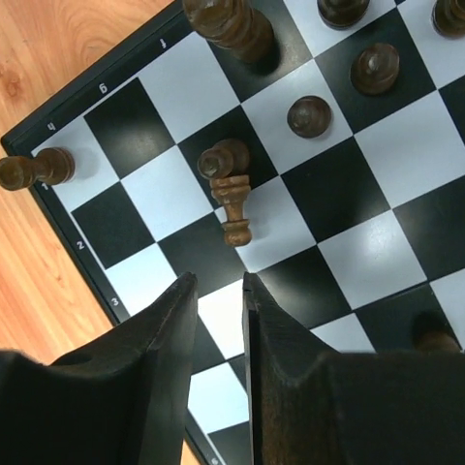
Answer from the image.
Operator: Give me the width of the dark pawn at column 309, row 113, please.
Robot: 0.6 inches.
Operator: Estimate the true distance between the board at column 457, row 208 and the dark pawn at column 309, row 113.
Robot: 2.6 inches.
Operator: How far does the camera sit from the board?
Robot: 6.0 inches.
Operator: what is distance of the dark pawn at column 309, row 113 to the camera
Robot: 5.8 inches.
